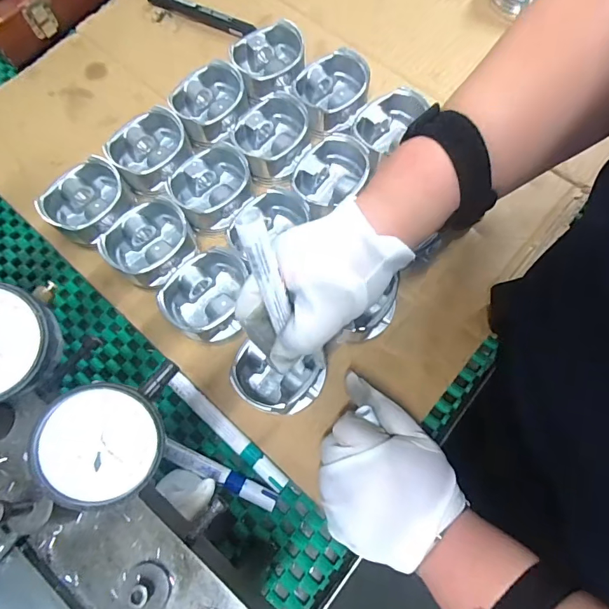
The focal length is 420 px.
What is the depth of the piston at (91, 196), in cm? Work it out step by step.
Edges: (57, 229), (117, 170)
Actual span ~ 8.2 cm
Span in the image = sqrt((117 - 57)**2 + (229 - 170)**2) = 84 px
Depth = focal length * actual span / span in the image = 420 * 8.2 / 84 = 41.0 cm
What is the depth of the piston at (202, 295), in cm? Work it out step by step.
Edges: (214, 248), (214, 343)
Actual span ~ 8.4 cm
Span in the image = 343 - 248 = 95 px
Depth = focal length * actual span / span in the image = 420 * 8.4 / 95 = 37.1 cm
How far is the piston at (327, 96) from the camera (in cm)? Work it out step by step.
Edges: (298, 98), (367, 63)
Actual span ~ 7.7 cm
Span in the image = sqrt((367 - 298)**2 + (98 - 63)**2) = 77 px
Depth = focal length * actual span / span in the image = 420 * 7.7 / 77 = 42.0 cm
